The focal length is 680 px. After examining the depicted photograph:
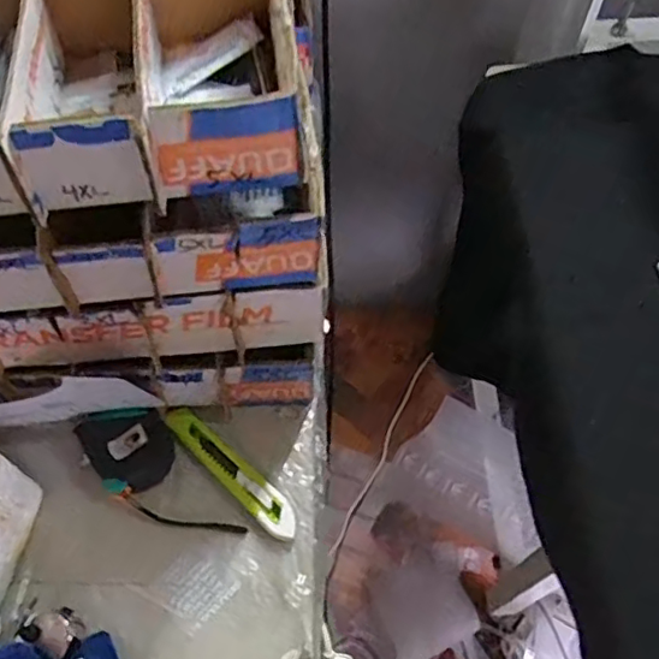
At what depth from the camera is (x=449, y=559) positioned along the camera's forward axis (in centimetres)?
137.3

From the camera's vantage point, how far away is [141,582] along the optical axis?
0.565 m

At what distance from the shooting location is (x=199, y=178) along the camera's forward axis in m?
0.432

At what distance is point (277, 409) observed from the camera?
2.145 ft

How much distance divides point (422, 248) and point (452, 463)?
18.59 inches

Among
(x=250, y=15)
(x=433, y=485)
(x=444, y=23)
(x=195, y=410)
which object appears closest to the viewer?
(x=250, y=15)

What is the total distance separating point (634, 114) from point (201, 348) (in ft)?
1.605

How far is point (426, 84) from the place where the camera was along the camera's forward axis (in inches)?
47.87

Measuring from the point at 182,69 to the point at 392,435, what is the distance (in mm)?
1076

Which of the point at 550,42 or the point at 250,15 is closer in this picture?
the point at 250,15

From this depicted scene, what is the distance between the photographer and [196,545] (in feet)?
1.908

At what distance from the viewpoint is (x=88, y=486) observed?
1.993 feet

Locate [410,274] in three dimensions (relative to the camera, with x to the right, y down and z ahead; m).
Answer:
(0.174, -0.117, 1.492)

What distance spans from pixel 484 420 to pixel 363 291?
41.8cm

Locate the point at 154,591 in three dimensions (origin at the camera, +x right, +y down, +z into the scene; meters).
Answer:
(-0.149, 0.223, 0.561)

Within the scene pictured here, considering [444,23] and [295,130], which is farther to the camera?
[444,23]

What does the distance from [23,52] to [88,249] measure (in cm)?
12.6

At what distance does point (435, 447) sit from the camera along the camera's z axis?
4.080ft

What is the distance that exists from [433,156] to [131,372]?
2.998 feet

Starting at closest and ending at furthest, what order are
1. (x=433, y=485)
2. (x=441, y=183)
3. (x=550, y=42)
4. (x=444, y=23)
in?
(x=550, y=42)
(x=444, y=23)
(x=433, y=485)
(x=441, y=183)

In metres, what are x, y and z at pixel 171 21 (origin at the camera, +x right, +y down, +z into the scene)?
(-0.116, -0.225, 0.498)

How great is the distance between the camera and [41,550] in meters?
0.583

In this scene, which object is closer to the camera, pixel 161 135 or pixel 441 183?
pixel 161 135
